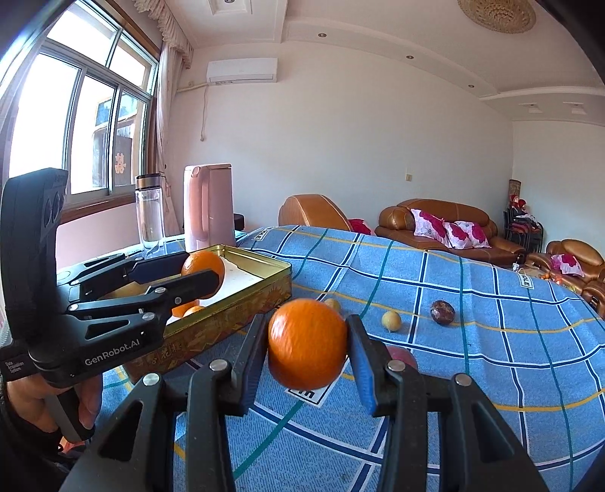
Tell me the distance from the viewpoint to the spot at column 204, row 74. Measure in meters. 1.85 m
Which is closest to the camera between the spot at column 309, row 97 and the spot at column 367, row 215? the spot at column 309, row 97
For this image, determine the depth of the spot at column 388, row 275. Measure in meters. 0.41 m
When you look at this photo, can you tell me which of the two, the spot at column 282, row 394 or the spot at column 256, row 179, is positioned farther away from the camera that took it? the spot at column 256, row 179
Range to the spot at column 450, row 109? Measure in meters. 2.38 m
